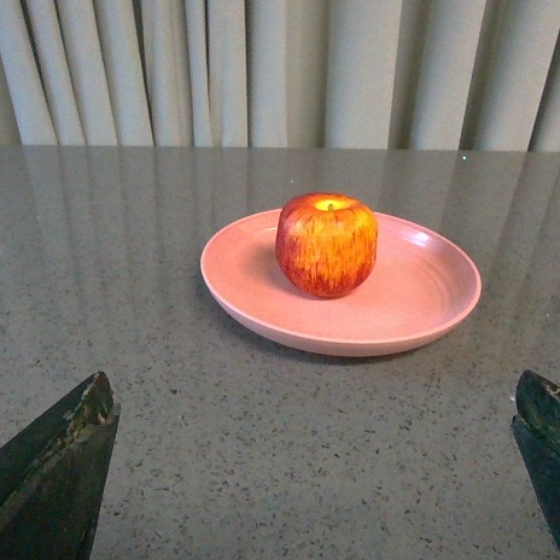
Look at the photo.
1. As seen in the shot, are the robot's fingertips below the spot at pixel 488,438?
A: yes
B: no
B: no
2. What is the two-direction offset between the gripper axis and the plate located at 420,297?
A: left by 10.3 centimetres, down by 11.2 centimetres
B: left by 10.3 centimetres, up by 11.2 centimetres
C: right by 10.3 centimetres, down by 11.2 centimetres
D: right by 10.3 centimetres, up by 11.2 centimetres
C: right by 10.3 centimetres, down by 11.2 centimetres
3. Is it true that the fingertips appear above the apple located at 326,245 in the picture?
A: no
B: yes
A: no
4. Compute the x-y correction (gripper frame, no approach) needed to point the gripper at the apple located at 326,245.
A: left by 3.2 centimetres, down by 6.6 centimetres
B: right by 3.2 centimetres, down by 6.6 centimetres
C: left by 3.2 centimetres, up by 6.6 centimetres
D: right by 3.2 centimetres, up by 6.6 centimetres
B: right by 3.2 centimetres, down by 6.6 centimetres
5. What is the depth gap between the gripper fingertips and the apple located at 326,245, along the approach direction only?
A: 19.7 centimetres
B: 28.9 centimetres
A: 19.7 centimetres
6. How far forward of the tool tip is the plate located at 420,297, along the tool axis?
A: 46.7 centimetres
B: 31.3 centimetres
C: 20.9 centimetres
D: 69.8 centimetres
C: 20.9 centimetres
